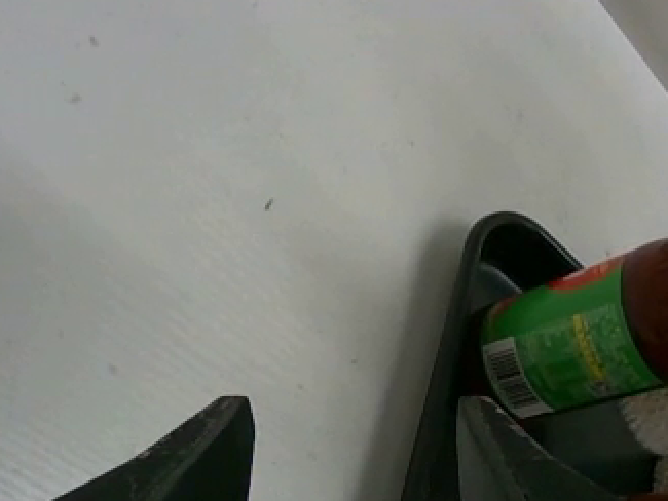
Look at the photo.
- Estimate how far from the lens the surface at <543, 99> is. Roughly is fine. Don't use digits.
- forty-six centimetres
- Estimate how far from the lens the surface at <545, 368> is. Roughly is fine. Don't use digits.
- thirty centimetres
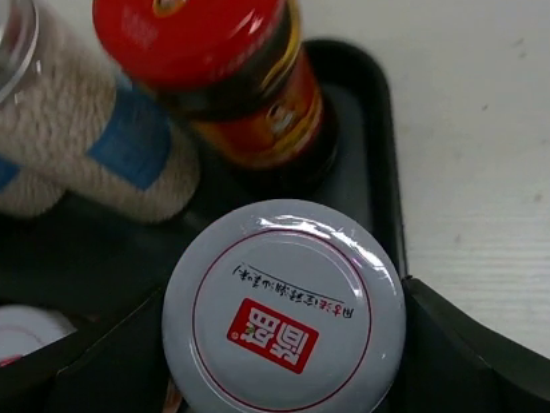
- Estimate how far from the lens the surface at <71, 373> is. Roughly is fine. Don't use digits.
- nine centimetres
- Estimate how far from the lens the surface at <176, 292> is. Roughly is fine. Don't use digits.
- thirteen centimetres
